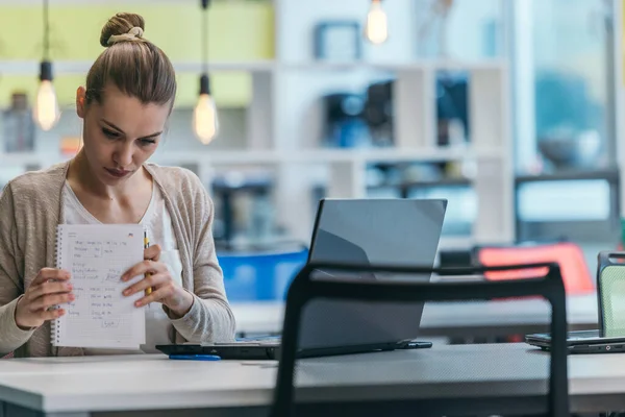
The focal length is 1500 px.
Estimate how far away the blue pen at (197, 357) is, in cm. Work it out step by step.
Edge pixels: (168, 357), (220, 357)
Real size parallel to the image plane ≈ 10.2 cm
Size in pixels = 220 - 168 = 52 px
Depth = focal length · real size / size in pixels = 1500 · 10.2 / 52 = 294.2 cm
